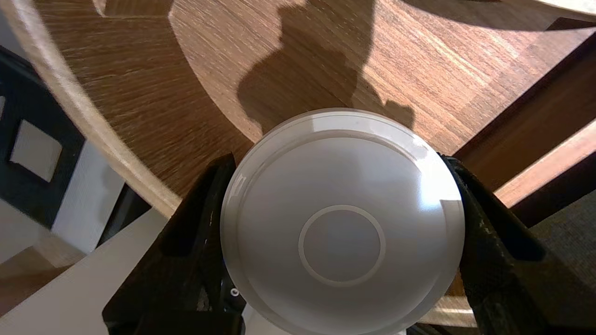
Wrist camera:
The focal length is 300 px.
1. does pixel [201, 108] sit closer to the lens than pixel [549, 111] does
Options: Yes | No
No
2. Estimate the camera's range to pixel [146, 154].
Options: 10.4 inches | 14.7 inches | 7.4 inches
7.4 inches
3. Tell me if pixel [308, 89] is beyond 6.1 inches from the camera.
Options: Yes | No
Yes
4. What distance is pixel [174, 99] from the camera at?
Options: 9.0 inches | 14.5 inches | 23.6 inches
9.0 inches
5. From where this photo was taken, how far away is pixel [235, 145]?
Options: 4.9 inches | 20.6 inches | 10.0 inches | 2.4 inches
10.0 inches
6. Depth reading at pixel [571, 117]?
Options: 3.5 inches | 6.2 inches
6.2 inches
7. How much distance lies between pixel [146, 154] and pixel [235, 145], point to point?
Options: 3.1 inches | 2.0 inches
3.1 inches
